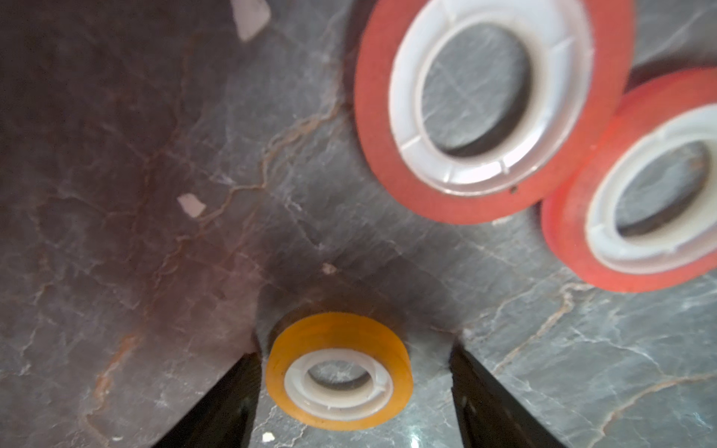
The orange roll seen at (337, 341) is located 2 centimeters from the end effector's fingertips.
